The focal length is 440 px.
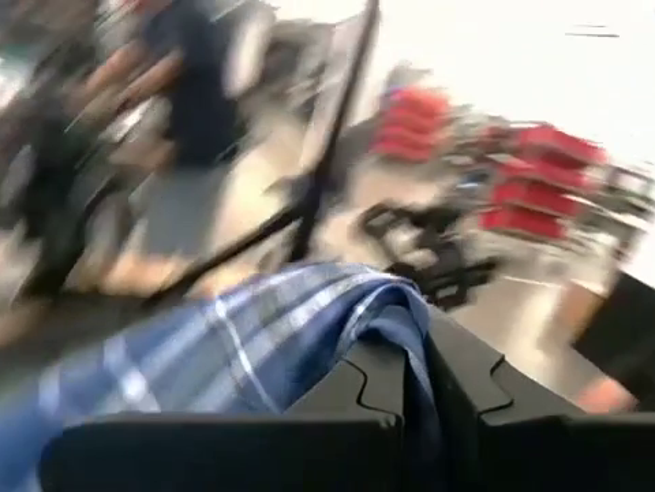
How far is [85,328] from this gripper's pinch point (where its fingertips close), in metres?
0.639

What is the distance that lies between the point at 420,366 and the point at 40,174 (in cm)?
61.7

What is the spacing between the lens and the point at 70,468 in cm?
3.6

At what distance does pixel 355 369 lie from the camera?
0.229ft

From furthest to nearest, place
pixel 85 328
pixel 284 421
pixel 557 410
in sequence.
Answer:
pixel 85 328
pixel 557 410
pixel 284 421

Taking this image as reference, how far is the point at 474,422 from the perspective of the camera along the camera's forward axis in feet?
0.192

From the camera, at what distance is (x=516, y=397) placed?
0.195 feet

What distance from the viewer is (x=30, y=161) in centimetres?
56.8

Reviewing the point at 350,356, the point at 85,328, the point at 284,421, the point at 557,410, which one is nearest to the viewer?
the point at 284,421

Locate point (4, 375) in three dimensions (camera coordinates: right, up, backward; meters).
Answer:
(-0.337, -0.136, -0.495)

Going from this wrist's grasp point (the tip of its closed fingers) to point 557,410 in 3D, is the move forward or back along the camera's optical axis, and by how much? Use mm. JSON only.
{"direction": "back", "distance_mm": 54}

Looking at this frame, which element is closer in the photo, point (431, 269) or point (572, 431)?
point (572, 431)

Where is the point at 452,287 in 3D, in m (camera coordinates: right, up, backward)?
(0.236, -0.079, -0.815)

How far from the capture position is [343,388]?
64 mm

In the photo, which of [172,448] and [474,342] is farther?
[474,342]

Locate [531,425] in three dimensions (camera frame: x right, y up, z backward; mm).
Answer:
(22, -19, -45)

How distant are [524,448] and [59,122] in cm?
66.4

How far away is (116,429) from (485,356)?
58mm

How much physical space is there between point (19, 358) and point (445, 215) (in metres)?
0.690

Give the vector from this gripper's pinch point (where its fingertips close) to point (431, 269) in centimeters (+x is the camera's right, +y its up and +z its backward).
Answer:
(17.8, -2.5, -71.7)

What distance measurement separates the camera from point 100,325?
2.162 ft

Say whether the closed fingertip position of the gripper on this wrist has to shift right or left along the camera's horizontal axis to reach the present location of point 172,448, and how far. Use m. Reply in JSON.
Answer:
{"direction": "left", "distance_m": 0.033}

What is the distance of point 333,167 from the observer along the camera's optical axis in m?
0.733

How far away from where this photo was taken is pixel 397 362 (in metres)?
0.072

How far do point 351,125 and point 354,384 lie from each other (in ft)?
2.238

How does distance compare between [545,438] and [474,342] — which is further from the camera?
[474,342]
